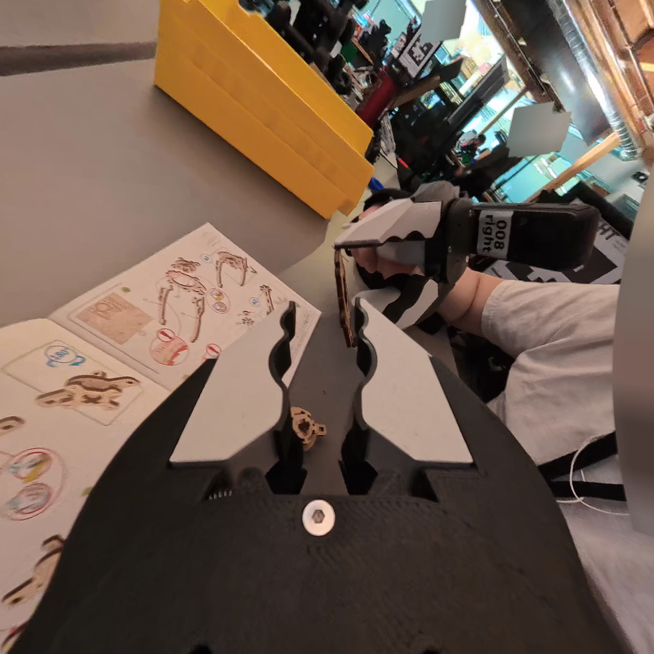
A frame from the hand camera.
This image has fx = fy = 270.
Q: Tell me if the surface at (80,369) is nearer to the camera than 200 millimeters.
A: yes
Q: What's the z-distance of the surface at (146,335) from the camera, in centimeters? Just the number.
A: 17.4
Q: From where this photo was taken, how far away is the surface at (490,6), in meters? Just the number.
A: 4.433
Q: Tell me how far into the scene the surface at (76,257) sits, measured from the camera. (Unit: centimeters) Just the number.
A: 17.5
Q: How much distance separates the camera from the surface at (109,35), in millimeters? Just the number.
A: 326
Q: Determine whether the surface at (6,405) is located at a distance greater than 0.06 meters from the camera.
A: yes
